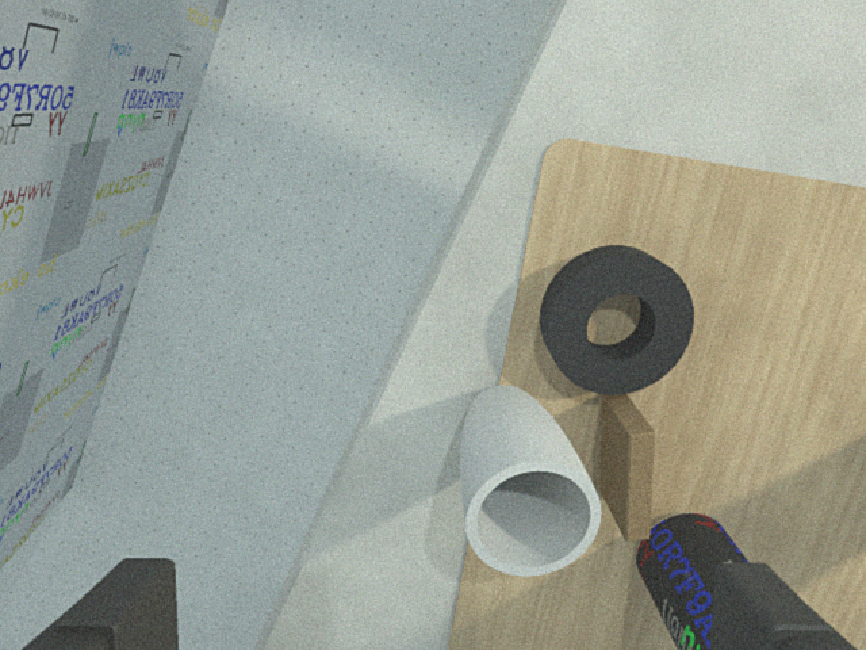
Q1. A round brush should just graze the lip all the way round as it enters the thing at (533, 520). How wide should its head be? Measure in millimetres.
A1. 44 millimeters

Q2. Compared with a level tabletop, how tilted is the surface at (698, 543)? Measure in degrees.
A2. 90°

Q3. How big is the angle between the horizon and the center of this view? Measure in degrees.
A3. 70°

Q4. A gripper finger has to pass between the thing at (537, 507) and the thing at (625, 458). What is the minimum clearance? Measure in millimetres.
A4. 26 millimeters

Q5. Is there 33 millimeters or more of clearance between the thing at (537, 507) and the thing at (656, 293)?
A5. no

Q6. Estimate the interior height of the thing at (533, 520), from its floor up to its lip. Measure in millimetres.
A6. 77 millimeters

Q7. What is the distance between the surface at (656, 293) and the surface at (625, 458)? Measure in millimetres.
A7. 77 millimeters

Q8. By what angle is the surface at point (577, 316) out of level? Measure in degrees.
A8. 0°

